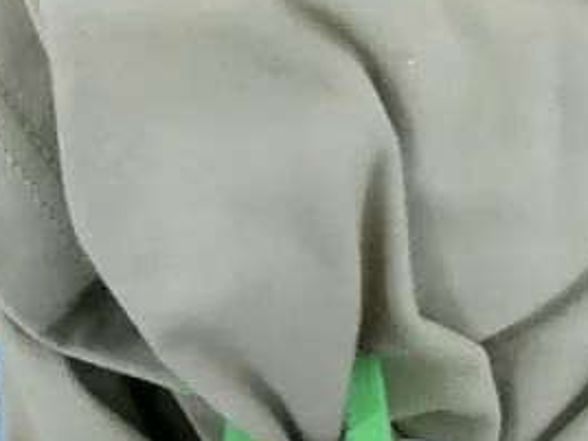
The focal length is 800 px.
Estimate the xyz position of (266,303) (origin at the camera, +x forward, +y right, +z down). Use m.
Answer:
(0.120, -0.004, 0.013)

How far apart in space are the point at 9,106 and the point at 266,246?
1.98 inches

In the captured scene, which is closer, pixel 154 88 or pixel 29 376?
pixel 154 88

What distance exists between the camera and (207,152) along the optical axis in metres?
0.116

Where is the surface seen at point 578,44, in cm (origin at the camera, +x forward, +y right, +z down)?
(12.4, 4.7, -2.9)

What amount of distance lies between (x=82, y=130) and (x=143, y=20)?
1.9 centimetres

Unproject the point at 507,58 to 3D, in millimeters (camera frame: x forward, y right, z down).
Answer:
(122, 34, -26)

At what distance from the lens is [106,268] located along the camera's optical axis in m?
0.118

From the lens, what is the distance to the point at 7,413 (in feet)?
0.503

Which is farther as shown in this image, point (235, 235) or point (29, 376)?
point (29, 376)

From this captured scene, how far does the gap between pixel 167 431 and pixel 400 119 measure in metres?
0.074

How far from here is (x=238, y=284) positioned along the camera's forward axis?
118 mm

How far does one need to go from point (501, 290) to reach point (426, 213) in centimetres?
2.1

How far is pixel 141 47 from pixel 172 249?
30 mm

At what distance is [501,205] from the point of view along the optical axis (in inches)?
5.04

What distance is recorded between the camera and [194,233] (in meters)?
0.117

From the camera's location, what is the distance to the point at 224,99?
0.116m

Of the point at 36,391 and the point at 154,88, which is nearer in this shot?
the point at 154,88

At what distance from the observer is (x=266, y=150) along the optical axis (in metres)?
0.116

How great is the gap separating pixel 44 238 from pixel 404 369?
66 millimetres

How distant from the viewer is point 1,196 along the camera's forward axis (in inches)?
5.06
